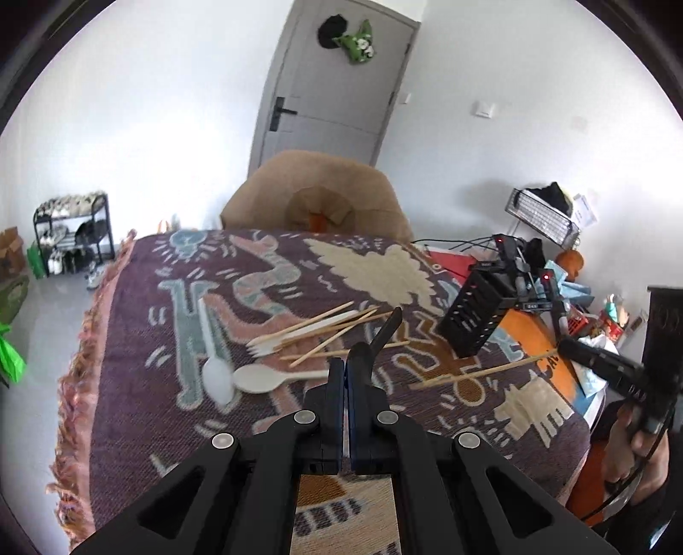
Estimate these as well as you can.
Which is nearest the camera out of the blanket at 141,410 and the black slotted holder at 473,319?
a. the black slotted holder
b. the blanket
b.
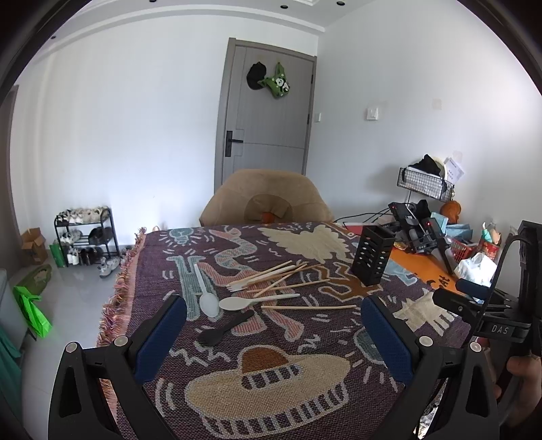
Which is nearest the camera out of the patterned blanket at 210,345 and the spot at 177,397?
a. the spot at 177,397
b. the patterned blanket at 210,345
a.
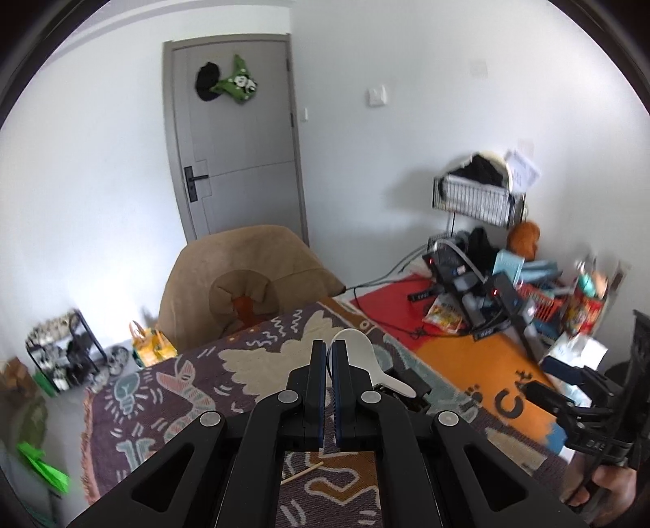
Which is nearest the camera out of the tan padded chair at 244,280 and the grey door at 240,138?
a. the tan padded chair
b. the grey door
a.
